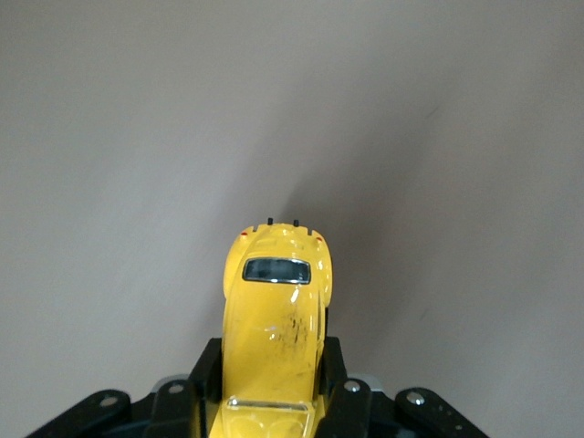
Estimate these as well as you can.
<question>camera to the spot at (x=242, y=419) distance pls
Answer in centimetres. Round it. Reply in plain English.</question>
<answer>The camera is 13 cm from the spot at (x=242, y=419).</answer>
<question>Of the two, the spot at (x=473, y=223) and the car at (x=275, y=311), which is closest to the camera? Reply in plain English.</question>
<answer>The car at (x=275, y=311) is closest.</answer>
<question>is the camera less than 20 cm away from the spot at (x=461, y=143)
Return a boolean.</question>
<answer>false</answer>
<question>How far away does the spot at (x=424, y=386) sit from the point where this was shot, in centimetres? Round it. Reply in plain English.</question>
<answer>Around 30 cm.</answer>
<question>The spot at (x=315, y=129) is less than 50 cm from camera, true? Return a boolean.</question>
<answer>true</answer>
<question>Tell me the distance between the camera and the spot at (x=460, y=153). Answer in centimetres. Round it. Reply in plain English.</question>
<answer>Close to 30 cm.</answer>
